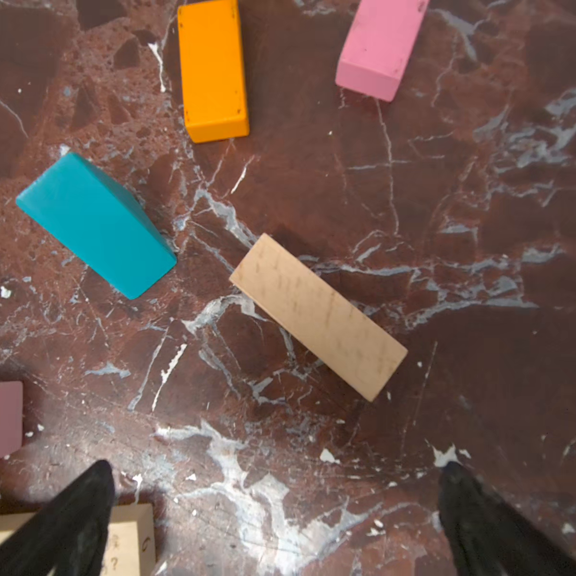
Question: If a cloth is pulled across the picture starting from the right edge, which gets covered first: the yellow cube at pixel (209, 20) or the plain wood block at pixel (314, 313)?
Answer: the plain wood block

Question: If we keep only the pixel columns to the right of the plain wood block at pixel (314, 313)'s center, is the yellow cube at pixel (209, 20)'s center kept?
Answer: no

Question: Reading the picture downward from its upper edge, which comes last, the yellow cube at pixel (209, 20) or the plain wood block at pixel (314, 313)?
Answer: the plain wood block

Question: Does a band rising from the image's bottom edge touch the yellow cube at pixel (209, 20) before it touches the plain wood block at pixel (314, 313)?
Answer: no

